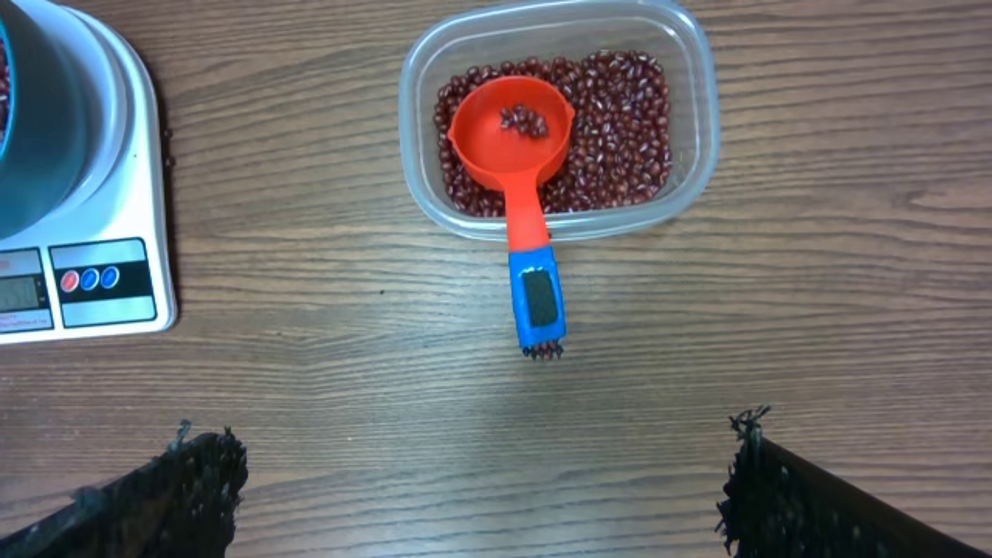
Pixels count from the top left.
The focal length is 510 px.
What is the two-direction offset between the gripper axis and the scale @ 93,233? Left by 261 millimetres and down by 38 millimetres.
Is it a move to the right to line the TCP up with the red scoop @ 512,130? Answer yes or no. Yes.
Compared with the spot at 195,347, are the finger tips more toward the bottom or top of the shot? Bottom.
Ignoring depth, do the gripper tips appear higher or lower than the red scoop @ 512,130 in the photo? Lower.
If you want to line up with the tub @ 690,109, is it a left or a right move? Right.
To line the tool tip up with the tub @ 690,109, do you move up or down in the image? Up.
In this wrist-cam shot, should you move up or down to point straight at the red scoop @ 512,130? Up.
